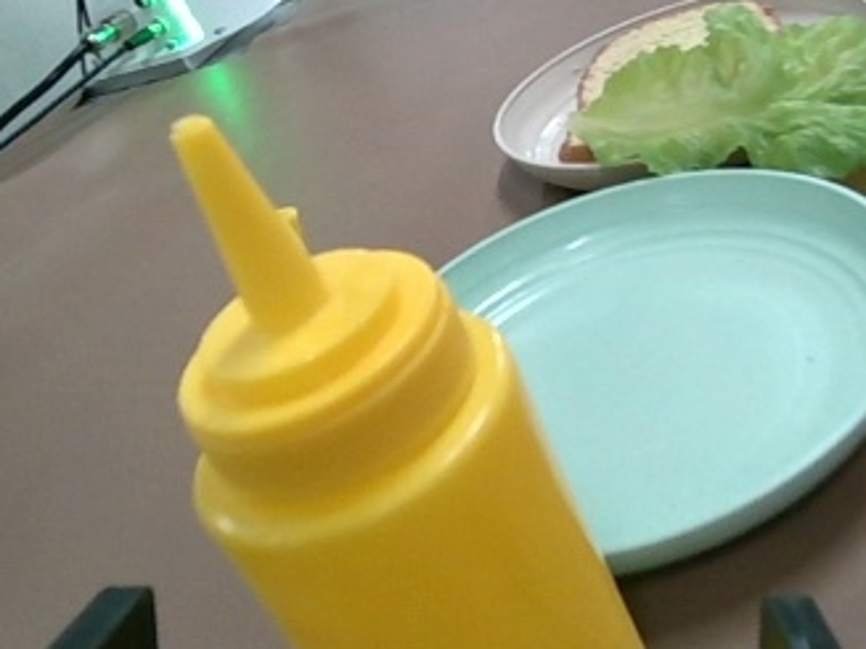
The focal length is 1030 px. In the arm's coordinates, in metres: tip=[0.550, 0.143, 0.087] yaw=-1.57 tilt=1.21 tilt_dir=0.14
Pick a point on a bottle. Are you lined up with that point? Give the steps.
Bottle: pixel (454, 586)
Where the gripper would land if lowered vertically: (468, 616)
Gap right in the picture ~ 0.011 m
Gap up in the picture ~ -0.021 m (as if seen from straight overhead; perspective puts the point's pixel above the landing spot)
Picture right, in the arm's axes = (cos(yaw), sin(yaw)) = (cos(-1.57), sin(-1.57)) = (0.001, -1.000)
Picture up, in the arm's axes = (-sin(yaw), cos(yaw)) = (1.000, 0.001)
Move = gap right * picture right + gap up * picture up = 0.011 * (0.001, -1.000) + (-0.021) * (1.000, 0.001) = (-0.021, -0.011) m
Goal = tip + move = (0.550, 0.143) + (-0.021, -0.011) = (0.529, 0.132) m
Length of the move = sqrt((-0.021)**2 + (-0.011)**2) = 0.024 m
Lined up (within 0.02 m)? 0.024 >= 0.02, so no
